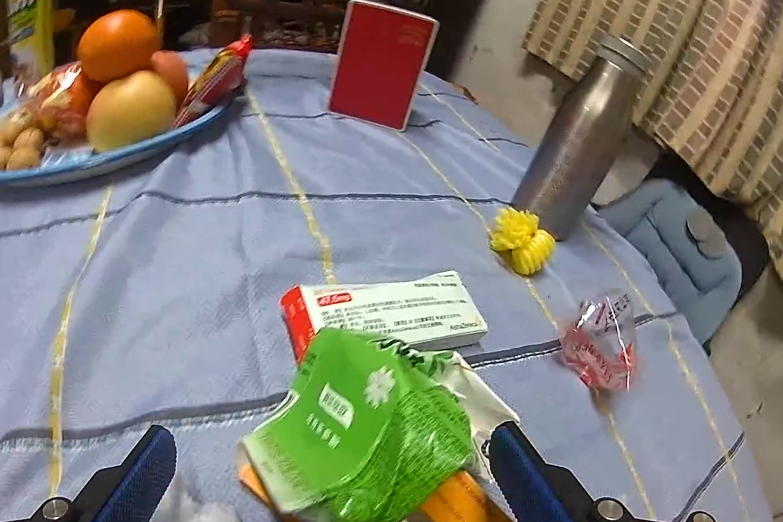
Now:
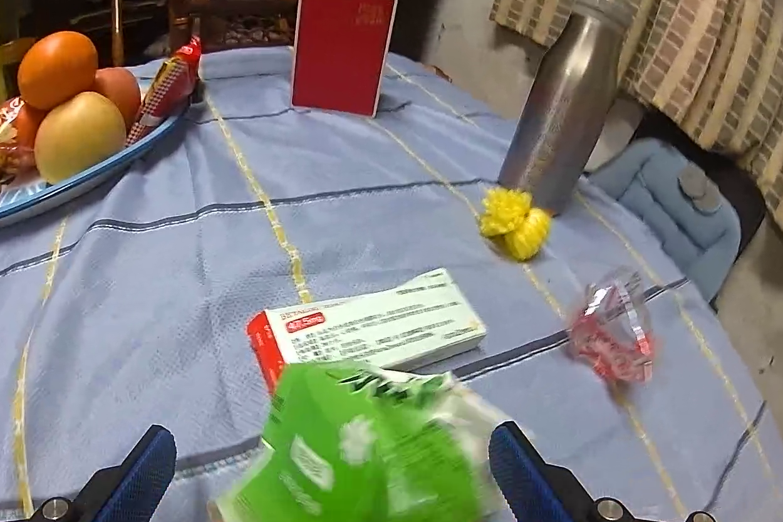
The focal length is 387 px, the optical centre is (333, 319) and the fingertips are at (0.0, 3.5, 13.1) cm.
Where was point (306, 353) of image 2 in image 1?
[333, 325]
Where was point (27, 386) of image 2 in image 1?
[69, 328]
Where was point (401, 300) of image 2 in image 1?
[417, 292]
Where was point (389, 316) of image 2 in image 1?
[406, 303]
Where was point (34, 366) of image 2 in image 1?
[77, 311]
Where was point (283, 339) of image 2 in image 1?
[314, 311]
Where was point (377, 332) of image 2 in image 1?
[395, 315]
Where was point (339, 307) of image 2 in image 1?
[364, 291]
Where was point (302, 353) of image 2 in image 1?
[330, 324]
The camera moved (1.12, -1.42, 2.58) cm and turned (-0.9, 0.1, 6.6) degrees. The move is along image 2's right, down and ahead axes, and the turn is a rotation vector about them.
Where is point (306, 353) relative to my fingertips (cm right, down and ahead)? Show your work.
Match in image 1: (333, 325)
Lens distortion: small
With the camera's turn undone = (333, 325) rotated by (0.9, -0.1, -6.6) degrees = (333, 319)
Shift in y = 319 − 353 = -34 px
Pixels from centre = 319 − 319 = 0 px
Depth = (focal length × move down − pixels from centre × move ahead) ÷ shift = (387 × (-1.42) − 0 × 2.58) ÷ (-34) = (-549.54 − 0) ÷ (-34) = -549.54 ÷ (-34) = 16.2 cm
Right of the camera = (x − centre x) × depth ÷ focal length = (306 − 333) × 16.2 ÷ 387 = -1.1 cm
Down from the camera = (y − centre y) × depth ÷ focal length = (353 − 319) × 16.2 ÷ 387 = 1.4 cm
From the fingertips = (right, down, depth) − fingertips = (-1.1, 1.4, 16.2) − (0.0, 3.5, 13.1) = (-1.1, -2.1, 3.1) cm
Would closing now pinch that exact spot? no
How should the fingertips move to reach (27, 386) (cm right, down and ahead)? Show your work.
Match in image 1: (69, 328)
Lens distortion: too large to triangulate
Depth ≈ 13.9 cm
Right of the camera ≈ -14.6 cm
Down from the camera ≈ 3.2 cm
From the fingertips = (right, down, depth) − fingertips = (-14.6, 3.2, 13.9) − (0.0, 3.5, 13.1) = (-14.6, -0.3, 0.8) cm
Would closing now pinch that exact spot? no
